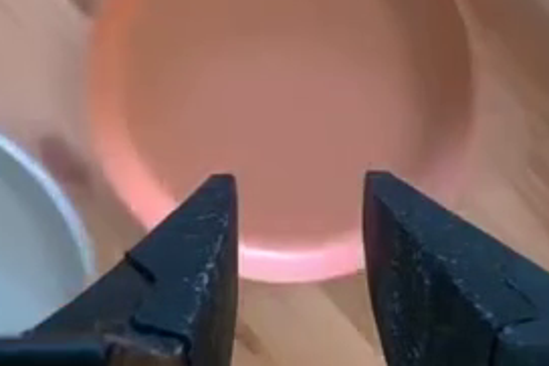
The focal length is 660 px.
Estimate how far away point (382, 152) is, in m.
0.318
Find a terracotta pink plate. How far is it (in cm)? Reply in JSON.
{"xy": [279, 49], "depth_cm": 32.1}
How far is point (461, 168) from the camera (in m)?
0.295
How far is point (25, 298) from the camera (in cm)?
37.3
